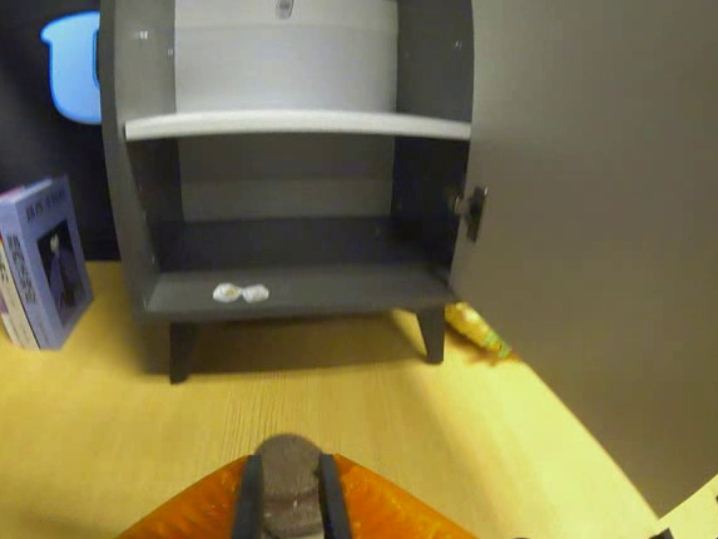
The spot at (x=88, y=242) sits 0.728 metres from the camera.
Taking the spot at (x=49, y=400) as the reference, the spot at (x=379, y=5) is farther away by 0.180 metres.
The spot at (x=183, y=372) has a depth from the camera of 0.430 metres.
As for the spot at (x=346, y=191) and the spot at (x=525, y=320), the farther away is the spot at (x=346, y=191).
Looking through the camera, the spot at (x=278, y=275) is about 0.458 metres away.
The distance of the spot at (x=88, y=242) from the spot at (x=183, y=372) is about 0.514 metres.
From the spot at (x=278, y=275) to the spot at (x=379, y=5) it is 0.525 metres.
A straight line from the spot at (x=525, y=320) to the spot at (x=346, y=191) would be 0.442 metres long.
